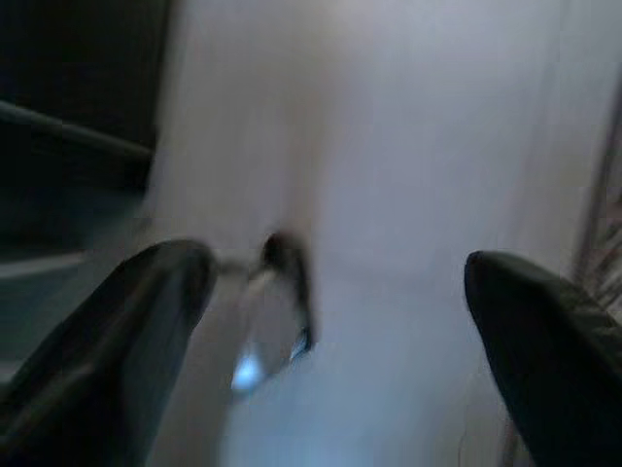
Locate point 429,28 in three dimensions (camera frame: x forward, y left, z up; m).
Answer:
(0.581, -0.175, 0.297)

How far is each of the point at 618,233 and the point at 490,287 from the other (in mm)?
607

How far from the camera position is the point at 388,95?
1.950 ft

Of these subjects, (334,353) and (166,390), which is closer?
(166,390)

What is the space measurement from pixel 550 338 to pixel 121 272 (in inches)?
3.10

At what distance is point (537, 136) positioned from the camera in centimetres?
57.7

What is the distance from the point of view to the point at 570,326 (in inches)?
2.57

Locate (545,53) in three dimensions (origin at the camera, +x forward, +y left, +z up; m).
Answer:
(0.569, -0.340, 0.255)

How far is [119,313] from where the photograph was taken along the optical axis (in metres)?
0.06

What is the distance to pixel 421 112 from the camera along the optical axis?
0.59 m

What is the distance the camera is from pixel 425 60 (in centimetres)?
58.5

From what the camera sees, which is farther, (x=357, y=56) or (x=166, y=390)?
(x=357, y=56)

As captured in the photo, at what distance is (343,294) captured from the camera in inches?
24.57

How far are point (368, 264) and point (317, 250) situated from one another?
8.4 cm

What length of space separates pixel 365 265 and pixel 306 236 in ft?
0.34

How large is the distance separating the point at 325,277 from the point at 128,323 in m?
0.57

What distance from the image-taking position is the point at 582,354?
6.3 cm

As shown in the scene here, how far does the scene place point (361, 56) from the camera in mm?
594

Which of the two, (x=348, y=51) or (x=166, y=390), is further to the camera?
(x=348, y=51)

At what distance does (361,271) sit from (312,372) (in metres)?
0.18

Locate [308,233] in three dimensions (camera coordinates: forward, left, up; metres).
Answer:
(0.626, 0.004, -0.006)
